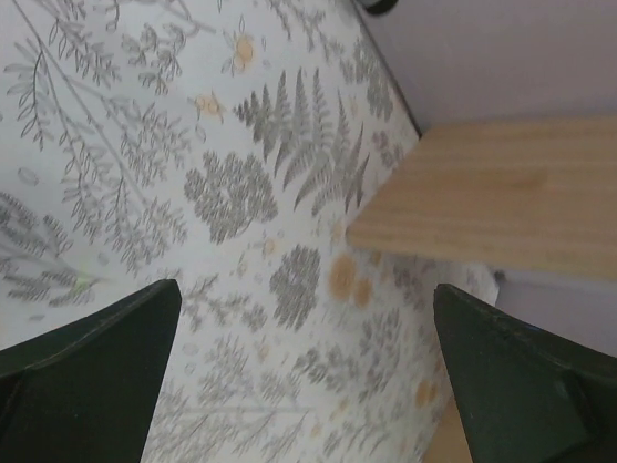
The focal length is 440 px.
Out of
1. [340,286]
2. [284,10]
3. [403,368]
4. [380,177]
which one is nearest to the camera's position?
[284,10]

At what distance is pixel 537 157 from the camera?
0.364 metres

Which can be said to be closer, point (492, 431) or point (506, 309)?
point (492, 431)

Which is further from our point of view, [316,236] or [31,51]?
[316,236]

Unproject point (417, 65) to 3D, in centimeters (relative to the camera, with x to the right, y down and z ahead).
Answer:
(10.4, -15.8, 41.6)

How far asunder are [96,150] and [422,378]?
46.5 cm

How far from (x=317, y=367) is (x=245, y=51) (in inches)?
9.37

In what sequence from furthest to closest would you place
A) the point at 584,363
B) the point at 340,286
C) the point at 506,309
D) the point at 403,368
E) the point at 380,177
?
the point at 506,309 > the point at 403,368 > the point at 380,177 > the point at 340,286 > the point at 584,363

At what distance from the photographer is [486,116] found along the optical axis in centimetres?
44.4

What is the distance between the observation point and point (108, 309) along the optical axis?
0.115 m

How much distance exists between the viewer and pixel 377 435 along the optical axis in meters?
0.448

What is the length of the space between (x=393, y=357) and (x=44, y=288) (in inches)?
14.22

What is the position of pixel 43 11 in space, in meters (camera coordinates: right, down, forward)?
(-0.105, -0.088, 0.173)

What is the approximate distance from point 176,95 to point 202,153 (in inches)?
1.28

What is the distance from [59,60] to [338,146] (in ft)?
0.683

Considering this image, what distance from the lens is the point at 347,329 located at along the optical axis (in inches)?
14.89

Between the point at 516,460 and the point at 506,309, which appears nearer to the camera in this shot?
the point at 516,460

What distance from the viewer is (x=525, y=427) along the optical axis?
86 millimetres

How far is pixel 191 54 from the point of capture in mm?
229

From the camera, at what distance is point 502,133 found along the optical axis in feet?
1.368

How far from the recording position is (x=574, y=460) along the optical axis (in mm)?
70

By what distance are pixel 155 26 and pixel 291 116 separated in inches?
4.25

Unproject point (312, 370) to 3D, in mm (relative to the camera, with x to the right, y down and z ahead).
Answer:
(4, 111, 343)
